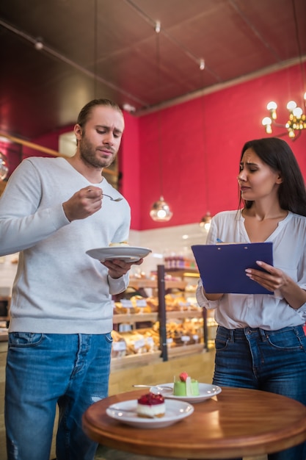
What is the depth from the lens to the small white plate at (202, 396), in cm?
147.0
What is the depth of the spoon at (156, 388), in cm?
158.8
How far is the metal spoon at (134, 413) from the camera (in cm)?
126.5
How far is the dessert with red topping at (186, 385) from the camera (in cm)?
147.0
